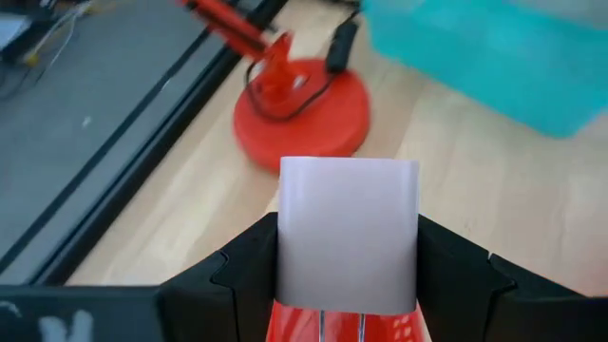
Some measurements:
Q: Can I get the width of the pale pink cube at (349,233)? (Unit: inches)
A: 1.5 inches wide.
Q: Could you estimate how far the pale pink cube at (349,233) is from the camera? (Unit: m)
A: Estimated at 0.082 meters.
